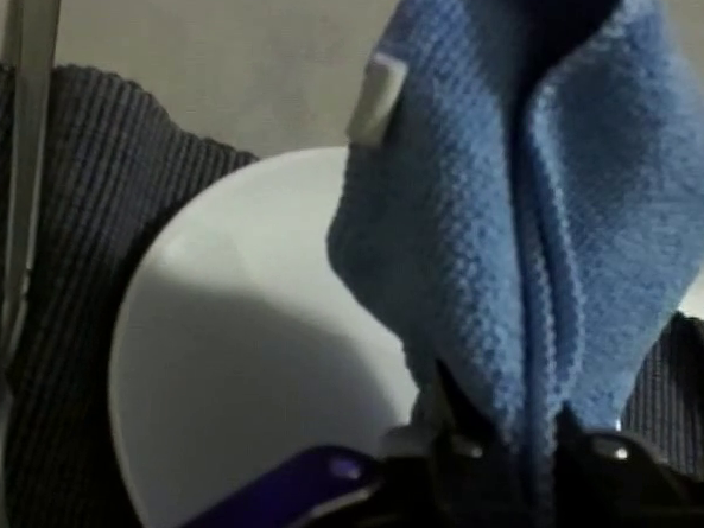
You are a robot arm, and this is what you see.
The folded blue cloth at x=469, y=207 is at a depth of 5.4 inches.
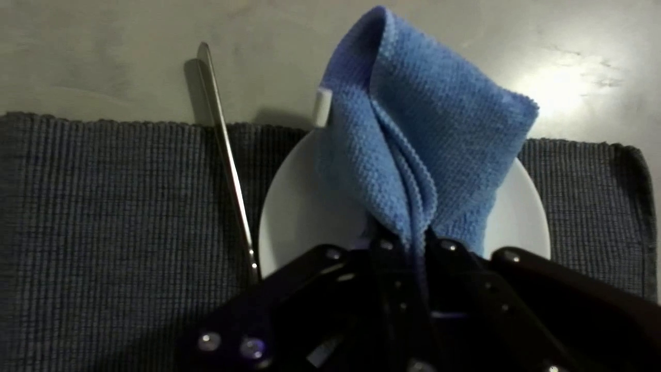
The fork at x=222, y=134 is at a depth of 7.3 inches.
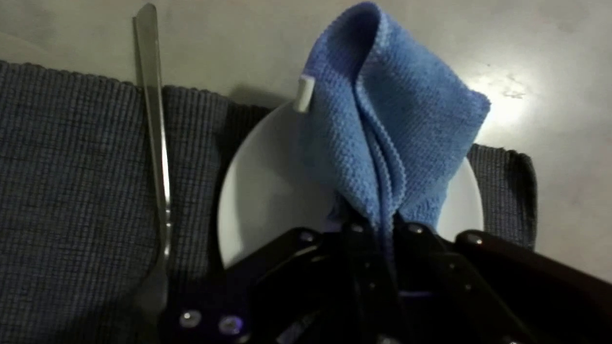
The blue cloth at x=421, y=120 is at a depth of 5.7 inches.
